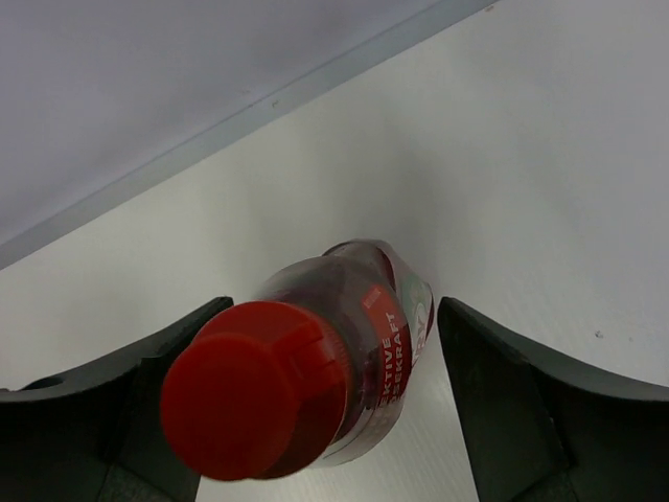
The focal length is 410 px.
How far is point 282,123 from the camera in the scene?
11.06 inches

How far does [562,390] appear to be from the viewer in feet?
0.230

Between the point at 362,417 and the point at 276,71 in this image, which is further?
the point at 276,71

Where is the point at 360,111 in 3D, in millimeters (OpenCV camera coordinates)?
(14, -96, 272)

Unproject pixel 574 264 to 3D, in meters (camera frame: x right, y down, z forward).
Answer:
(0.139, 0.005, 0.239)

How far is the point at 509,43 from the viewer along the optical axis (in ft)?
0.854

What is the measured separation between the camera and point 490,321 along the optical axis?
0.383ft

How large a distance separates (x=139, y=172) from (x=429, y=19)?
0.767 ft

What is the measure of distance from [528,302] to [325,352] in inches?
8.34

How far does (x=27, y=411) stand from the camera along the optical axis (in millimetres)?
56

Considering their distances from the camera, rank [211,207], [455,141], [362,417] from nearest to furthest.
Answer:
1. [362,417]
2. [455,141]
3. [211,207]

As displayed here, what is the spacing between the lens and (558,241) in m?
0.242

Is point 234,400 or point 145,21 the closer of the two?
point 234,400

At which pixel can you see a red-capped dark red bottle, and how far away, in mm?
(362, 345), 84 mm

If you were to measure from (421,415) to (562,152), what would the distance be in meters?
0.181

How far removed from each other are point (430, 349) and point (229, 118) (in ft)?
0.694

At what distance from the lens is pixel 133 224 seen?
0.961 feet

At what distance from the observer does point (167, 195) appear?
0.291m
